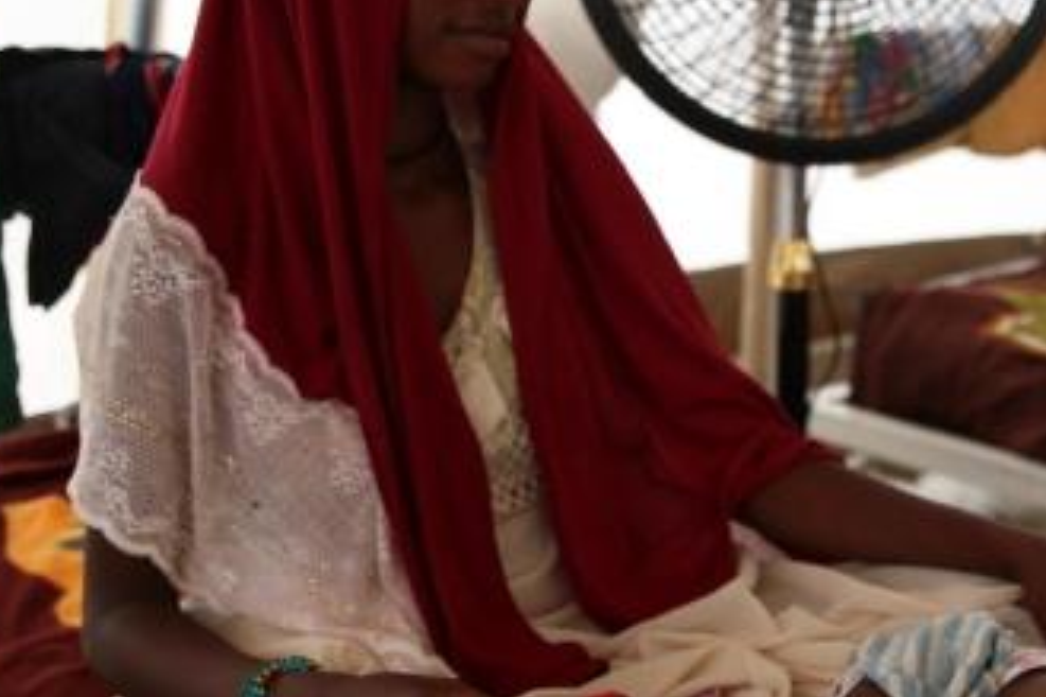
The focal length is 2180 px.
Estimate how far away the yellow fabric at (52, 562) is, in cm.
258.4
